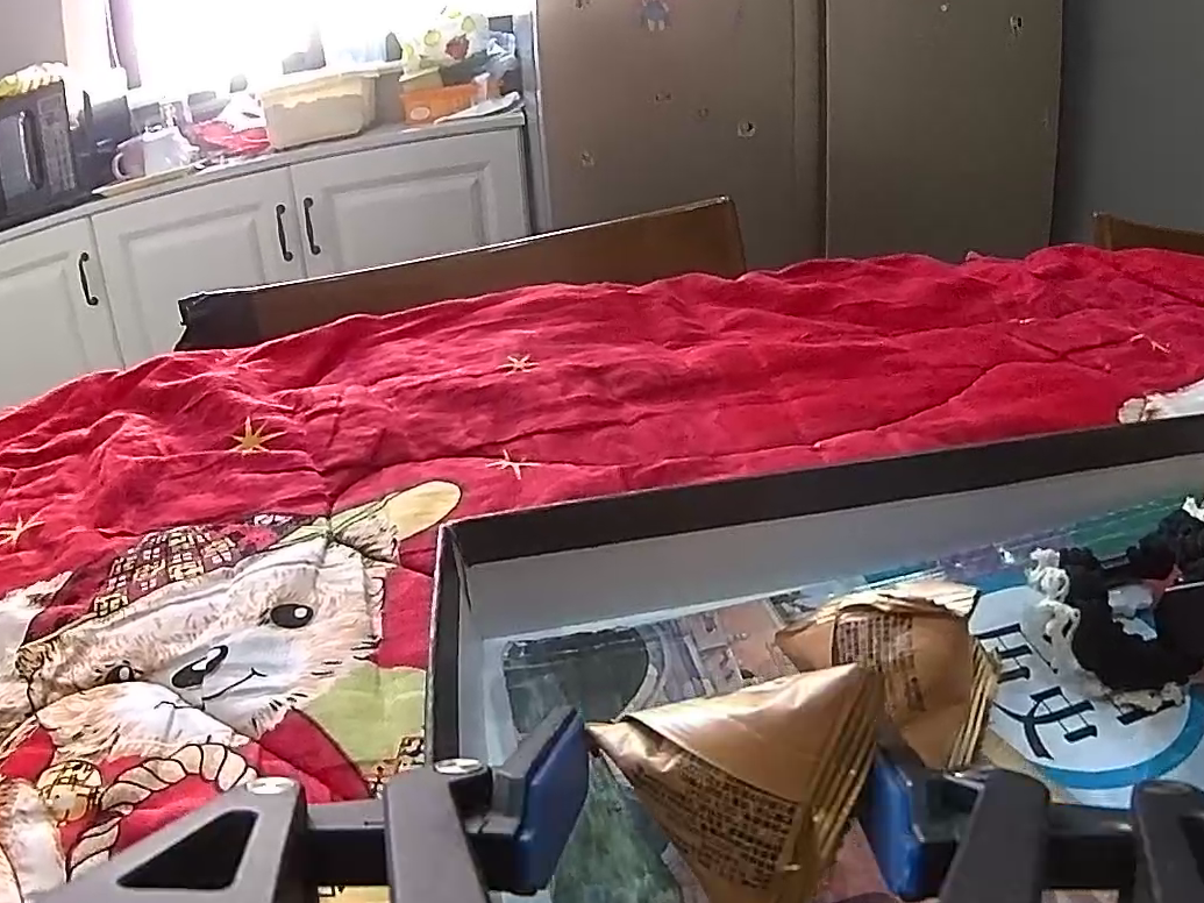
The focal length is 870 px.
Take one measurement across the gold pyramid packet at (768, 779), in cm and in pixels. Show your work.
True size ≈ 4.3 cm
Opposite edges: (674, 844), (882, 703)
Size in pixels = √((882 − 674)² + (844 − 703)²) = 251 px
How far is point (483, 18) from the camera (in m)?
1.585
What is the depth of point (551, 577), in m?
0.235
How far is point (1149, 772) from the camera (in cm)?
18.7
